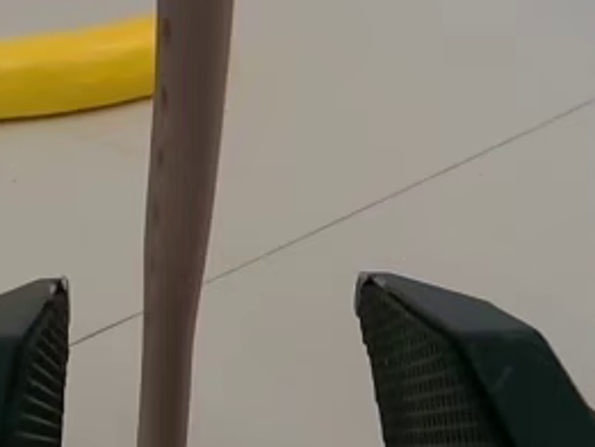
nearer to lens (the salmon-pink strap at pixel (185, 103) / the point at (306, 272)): salmon-pink strap at pixel (185, 103)
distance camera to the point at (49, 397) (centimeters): 8.5
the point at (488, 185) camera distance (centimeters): 35.0
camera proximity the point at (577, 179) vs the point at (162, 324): point at (162, 324)
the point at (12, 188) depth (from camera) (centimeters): 32.7
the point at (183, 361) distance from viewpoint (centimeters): 8.3
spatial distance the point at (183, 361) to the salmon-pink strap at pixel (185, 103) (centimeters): 2.5
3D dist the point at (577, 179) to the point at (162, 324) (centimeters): 30.6
